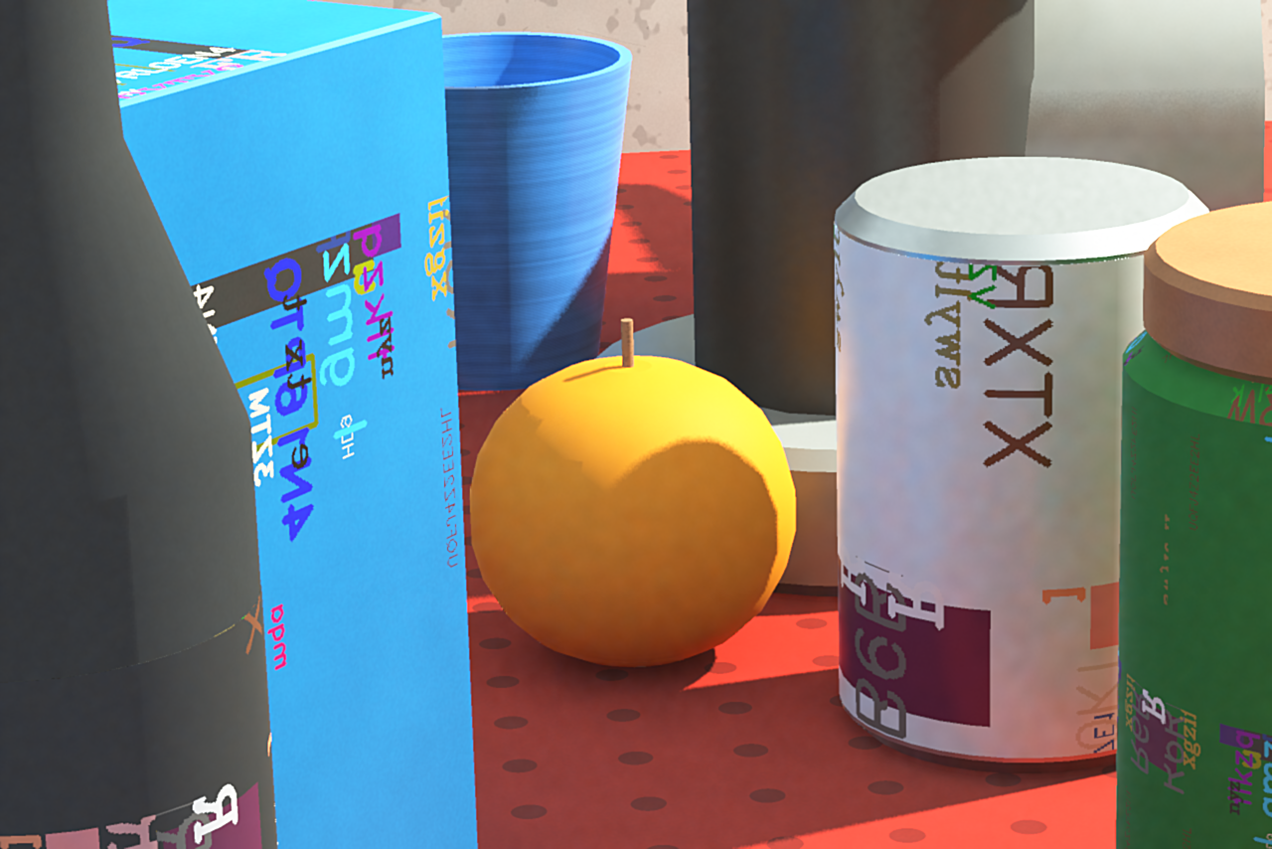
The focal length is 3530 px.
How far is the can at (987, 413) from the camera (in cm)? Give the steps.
True size ≈ 12.6 cm
Edge pixels: (929, 762), (1031, 157)
Size in pixels = √((1031 - 929)² + (762 - 157)²) = 614 px
Depth = focal length × true size / size in pixels = 3530 × 12.6 / 614 = 72.4 cm
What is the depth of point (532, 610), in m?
0.742
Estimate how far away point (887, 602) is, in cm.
69.9
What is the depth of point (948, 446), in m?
0.680
